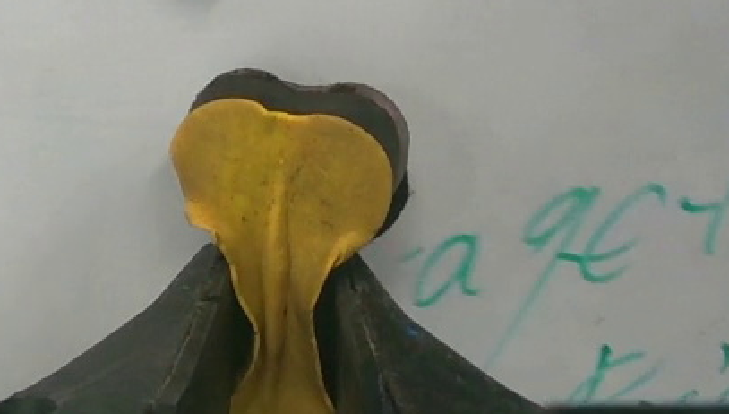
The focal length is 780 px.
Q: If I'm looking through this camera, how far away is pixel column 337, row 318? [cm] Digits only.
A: 12
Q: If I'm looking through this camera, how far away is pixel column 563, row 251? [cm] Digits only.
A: 16
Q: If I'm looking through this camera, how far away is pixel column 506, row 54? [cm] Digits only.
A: 14
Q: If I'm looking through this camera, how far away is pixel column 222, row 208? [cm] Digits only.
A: 12
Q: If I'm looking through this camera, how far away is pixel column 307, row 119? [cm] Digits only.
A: 11
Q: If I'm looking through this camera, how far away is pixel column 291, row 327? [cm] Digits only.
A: 12
